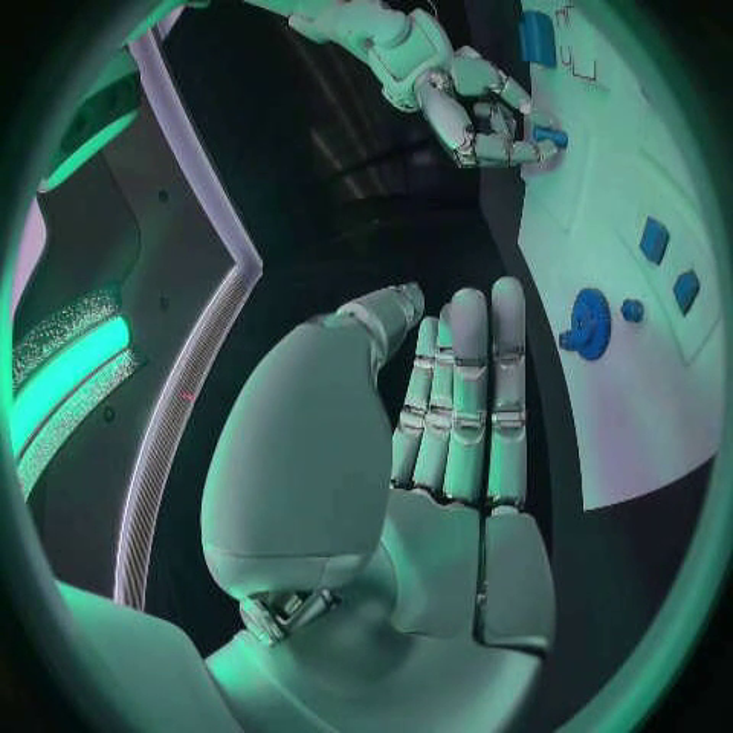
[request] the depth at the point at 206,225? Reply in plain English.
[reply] Maybe 1.28 metres.
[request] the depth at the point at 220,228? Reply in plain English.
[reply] Maybe 1.38 metres.
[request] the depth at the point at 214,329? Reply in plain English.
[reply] Maybe 1.38 metres.
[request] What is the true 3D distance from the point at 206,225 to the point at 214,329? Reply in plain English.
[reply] Somewhere around 0.74 metres.
